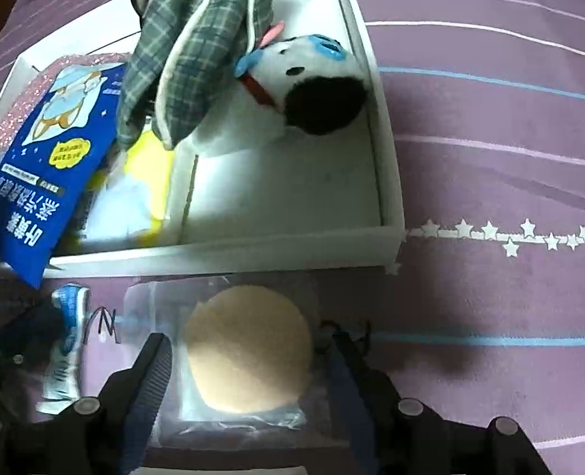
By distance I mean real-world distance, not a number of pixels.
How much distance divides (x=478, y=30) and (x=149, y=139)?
19.6 centimetres

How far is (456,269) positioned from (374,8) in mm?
161

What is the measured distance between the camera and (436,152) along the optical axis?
0.141 m

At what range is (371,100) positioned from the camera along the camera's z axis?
0.122 metres

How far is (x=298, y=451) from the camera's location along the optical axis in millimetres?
117

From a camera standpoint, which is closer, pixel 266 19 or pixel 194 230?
pixel 266 19

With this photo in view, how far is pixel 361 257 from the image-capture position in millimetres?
122

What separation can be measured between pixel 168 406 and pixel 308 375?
6.3 cm

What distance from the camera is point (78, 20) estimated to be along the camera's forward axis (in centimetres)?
18.3

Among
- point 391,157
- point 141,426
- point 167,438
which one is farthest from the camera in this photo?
point 167,438

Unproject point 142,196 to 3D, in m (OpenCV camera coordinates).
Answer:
(-0.063, -0.018, 0.135)

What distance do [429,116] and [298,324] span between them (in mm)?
112

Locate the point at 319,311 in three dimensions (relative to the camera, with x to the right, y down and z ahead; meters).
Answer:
(0.011, 0.029, 0.132)

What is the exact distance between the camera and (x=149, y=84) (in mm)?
93

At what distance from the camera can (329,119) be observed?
12.7 cm

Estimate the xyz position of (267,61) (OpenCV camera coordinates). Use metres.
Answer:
(-0.008, -0.072, 0.127)

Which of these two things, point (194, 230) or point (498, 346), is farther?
point (194, 230)

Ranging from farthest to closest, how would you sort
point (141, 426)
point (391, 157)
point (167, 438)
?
point (167, 438)
point (391, 157)
point (141, 426)

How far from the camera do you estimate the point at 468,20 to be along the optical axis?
6.30 inches

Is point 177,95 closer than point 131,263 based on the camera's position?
Yes

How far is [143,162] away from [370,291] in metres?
0.111

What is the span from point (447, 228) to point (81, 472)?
0.144 meters

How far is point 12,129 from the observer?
16.9cm
